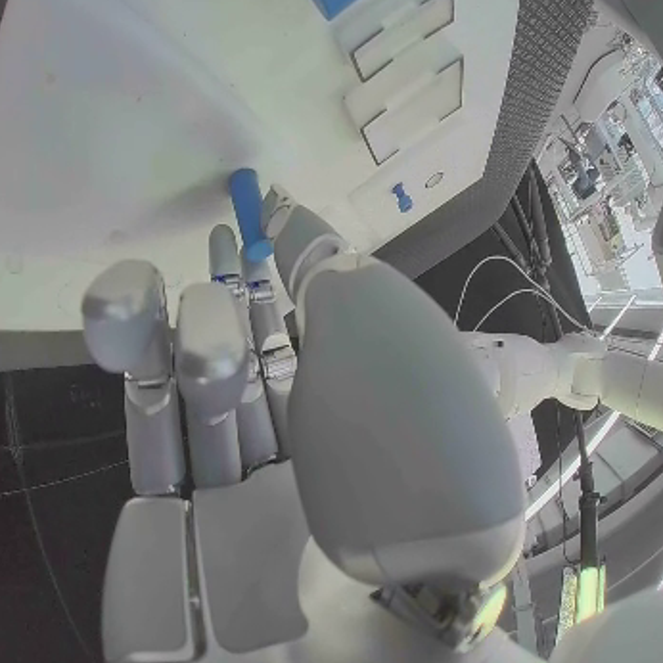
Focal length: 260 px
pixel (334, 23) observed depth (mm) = 80
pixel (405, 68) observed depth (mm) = 100
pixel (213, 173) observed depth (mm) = 127
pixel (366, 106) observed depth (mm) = 116
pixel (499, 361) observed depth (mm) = 312
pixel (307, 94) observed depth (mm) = 110
